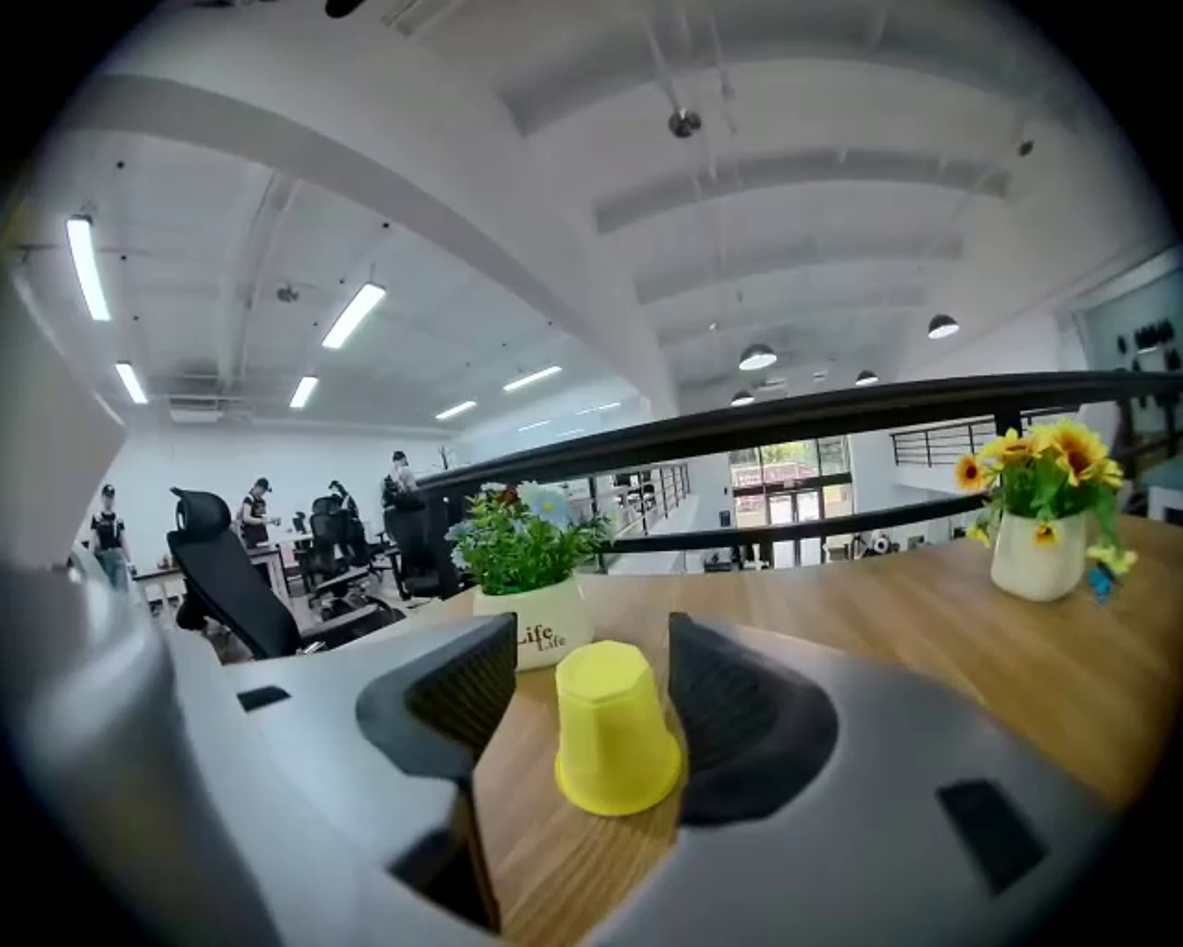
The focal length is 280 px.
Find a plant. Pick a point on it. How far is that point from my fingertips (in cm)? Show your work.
Where the fingertips would meet: at (571, 614), depth ≈ 10.7 cm
Plant: at (524, 541), depth ≈ 25.4 cm
Forward = object depth - fingertip depth = 25.4 - 10.7 = 14.7 cm
Right of the fingertips ≈ -5.3 cm
Down from the fingertips ≈ 0.1 cm
Distance = sqrt(forward^2 + right^2 + down^2) = sqrt(14.7^2 + (-5.3)^2 + 0.1^2) = 15.6 cm
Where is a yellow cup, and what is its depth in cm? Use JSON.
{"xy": [610, 692], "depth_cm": 10.9}
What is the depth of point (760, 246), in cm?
265.4
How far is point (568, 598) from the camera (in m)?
0.257
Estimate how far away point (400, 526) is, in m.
1.847
